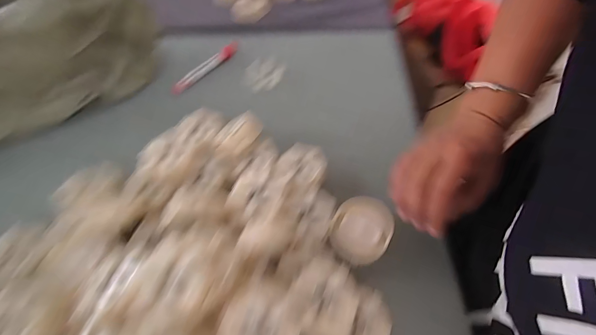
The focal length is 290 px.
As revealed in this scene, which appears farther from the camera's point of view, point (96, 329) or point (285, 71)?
point (285, 71)

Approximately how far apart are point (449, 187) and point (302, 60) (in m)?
0.394

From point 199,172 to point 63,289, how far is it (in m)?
0.173

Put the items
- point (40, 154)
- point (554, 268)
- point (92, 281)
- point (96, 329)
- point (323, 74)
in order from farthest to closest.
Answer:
point (323, 74) > point (40, 154) > point (92, 281) > point (96, 329) > point (554, 268)

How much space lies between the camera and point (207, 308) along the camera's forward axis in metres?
0.233

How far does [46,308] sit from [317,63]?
0.522 meters

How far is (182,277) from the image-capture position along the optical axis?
0.760 feet

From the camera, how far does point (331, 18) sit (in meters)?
0.596

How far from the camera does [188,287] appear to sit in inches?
9.06

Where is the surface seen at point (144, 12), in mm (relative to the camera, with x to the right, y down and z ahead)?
(-276, -279, 529)

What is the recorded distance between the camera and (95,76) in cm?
45.2

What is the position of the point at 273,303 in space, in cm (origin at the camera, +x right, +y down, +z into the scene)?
(-2.1, 11.5, 24.7)

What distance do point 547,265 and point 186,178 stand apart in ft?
1.168

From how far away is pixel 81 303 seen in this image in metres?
0.247

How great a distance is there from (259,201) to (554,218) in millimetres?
326

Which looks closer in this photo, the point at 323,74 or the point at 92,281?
the point at 92,281

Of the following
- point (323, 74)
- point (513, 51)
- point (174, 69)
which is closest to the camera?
point (513, 51)

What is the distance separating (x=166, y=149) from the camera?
0.358 meters

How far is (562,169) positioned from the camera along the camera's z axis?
321 mm

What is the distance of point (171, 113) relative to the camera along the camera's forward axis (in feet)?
1.531

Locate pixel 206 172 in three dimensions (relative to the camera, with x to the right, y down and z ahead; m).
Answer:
(-0.116, 0.007, 0.373)

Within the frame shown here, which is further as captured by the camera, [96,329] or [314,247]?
[314,247]

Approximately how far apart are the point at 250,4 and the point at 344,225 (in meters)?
0.488
